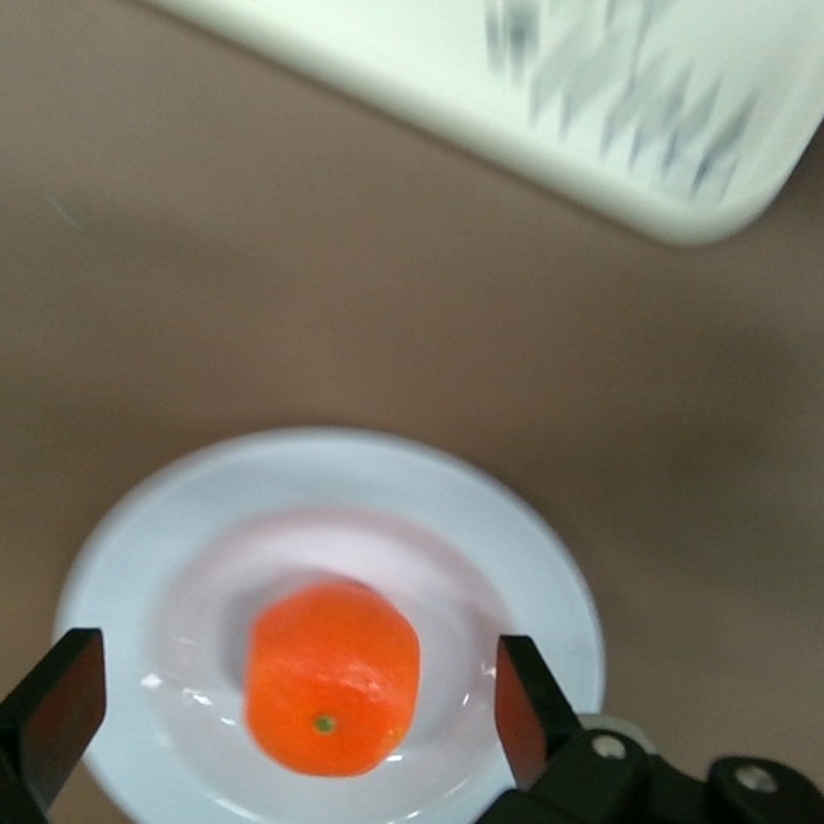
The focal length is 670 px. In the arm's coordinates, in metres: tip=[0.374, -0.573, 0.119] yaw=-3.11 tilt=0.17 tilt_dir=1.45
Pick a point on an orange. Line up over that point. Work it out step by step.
Orange: pixel (332, 656)
Spot straight below the gripper: (324, 505)
Offset right in the picture ~ 0.003 m
Offset up in the picture ~ -0.051 m
Picture right, in the arm's axes = (cos(yaw), sin(yaw)) = (cos(-3.11), sin(-3.11)) = (-1.000, -0.032)
Picture up, in the arm's axes = (-sin(yaw), cos(yaw)) = (0.032, -1.000)
Move = offset right * picture right + offset up * picture up = 0.003 * (-1.000, -0.032) + (-0.051) * (0.032, -1.000) = (-0.005, 0.051) m
New position = tip + move = (0.374, -0.573) + (-0.005, 0.051) = (0.369, -0.522) m
Length of the move = sqrt((-0.005)**2 + 0.051**2) = 0.051 m
Lined up already (within 0.02 m)? 0.051 >= 0.02, so no
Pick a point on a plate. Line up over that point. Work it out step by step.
Plate: pixel (266, 514)
Spot straight below the gripper: (324, 505)
Offset right in the picture ~ -0.024 m
Offset up in the picture ~ -0.004 m
Picture right, in the arm's axes = (cos(yaw), sin(yaw)) = (cos(-3.11), sin(-3.11)) = (-1.000, -0.032)
Picture up, in the arm's axes = (-sin(yaw), cos(yaw)) = (0.032, -1.000)
Move = offset right * picture right + offset up * picture up = -0.024 * (-1.000, -0.032) + (-0.004) * (0.032, -1.000) = (0.024, 0.005) m
New position = tip + move = (0.374, -0.573) + (0.024, 0.005) = (0.398, -0.568) m
Length of the move = sqrt(0.024**2 + 0.005**2) = 0.025 m
Lined up already (within 0.02 m)? 0.025 >= 0.02, so no
